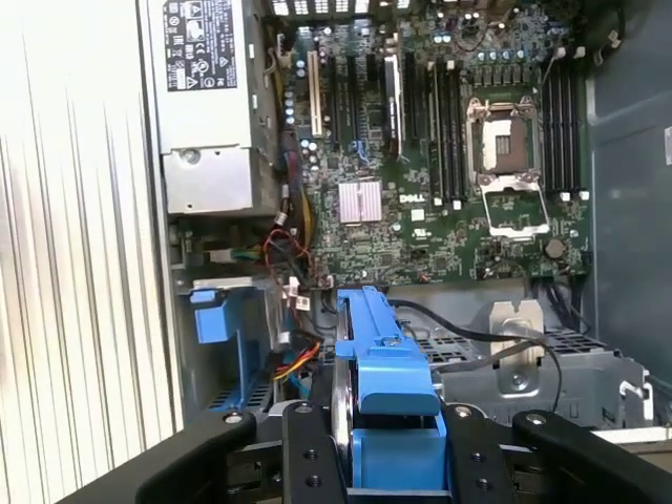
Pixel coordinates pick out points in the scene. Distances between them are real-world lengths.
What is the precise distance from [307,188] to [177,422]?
25.4 cm

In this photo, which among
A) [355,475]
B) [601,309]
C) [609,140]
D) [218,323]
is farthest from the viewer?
[601,309]

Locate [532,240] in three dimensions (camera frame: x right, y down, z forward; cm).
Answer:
(21.3, -1.5, 44.7)

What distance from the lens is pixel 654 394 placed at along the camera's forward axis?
363 millimetres

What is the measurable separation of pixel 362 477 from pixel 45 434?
21.29 inches

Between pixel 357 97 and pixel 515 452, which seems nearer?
pixel 515 452

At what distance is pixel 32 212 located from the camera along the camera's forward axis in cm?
46.2

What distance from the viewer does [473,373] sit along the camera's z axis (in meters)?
0.37

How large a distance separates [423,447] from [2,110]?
575 mm

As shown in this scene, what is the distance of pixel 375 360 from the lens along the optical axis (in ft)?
0.34

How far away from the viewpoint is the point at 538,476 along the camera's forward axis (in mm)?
96

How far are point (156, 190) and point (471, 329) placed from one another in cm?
31.1

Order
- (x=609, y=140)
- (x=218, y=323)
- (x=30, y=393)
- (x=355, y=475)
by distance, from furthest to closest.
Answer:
(x=30, y=393) > (x=609, y=140) > (x=218, y=323) > (x=355, y=475)

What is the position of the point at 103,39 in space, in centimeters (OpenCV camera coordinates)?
(-25.8, -23.6, 44.7)

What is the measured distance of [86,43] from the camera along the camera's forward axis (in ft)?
1.47

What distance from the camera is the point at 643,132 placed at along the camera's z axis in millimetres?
363

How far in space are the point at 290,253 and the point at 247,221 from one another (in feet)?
0.25

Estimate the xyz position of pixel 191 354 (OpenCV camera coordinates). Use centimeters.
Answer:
(-12.2, 8.3, 34.1)

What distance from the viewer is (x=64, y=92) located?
1.481 ft

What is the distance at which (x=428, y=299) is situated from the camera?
0.46m

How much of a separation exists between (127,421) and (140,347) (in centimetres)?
8.9

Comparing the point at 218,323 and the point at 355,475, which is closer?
the point at 355,475

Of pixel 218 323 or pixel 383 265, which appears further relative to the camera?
pixel 383 265
